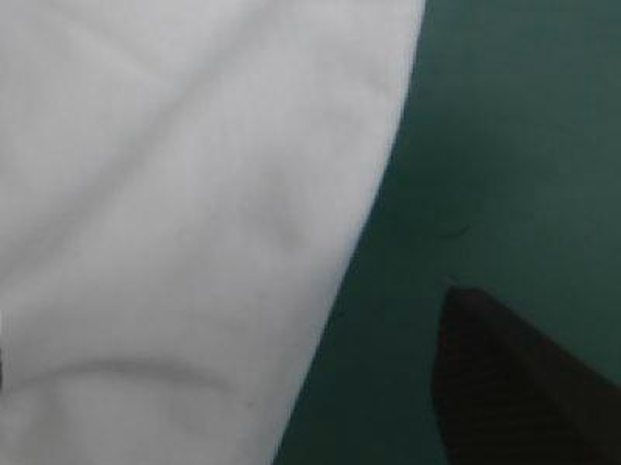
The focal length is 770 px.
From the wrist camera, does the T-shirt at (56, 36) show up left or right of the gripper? Left
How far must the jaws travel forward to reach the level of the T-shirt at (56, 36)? 2.2 in
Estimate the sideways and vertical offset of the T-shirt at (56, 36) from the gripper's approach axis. Left 1.3 in, then up 1.4 in
